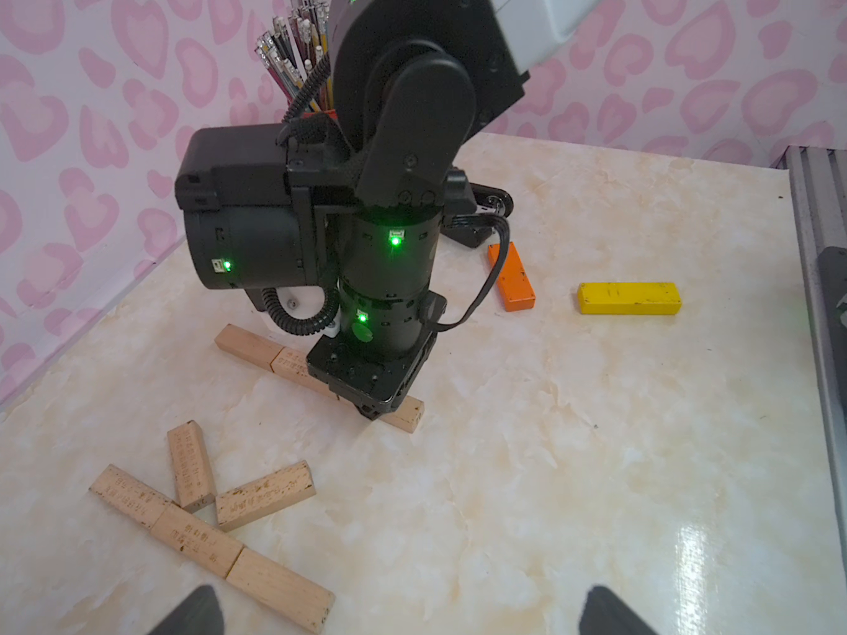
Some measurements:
required lateral move for the orange block at (514,285) ... Right.
required lateral move for the yellow block at (605,298) ... Right.
camera range to the orange block at (514,285) ... 16.9in.
